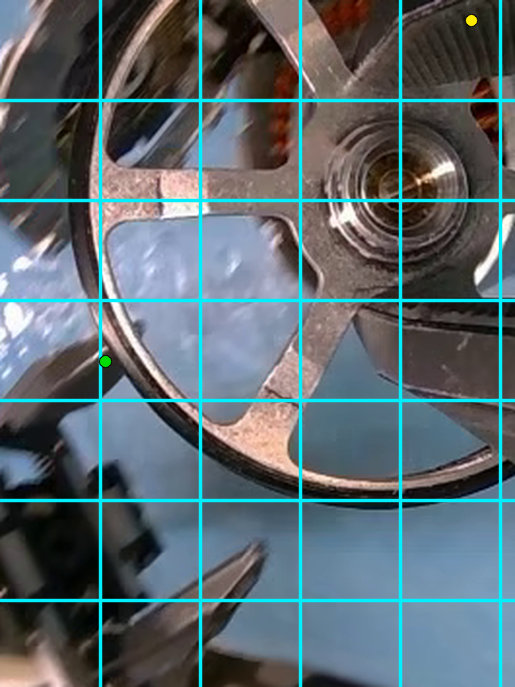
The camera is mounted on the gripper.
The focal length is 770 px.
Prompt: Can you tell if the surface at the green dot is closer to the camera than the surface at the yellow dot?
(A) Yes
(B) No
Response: B

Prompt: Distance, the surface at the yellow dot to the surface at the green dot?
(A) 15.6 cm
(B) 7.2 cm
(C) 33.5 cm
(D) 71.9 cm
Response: A

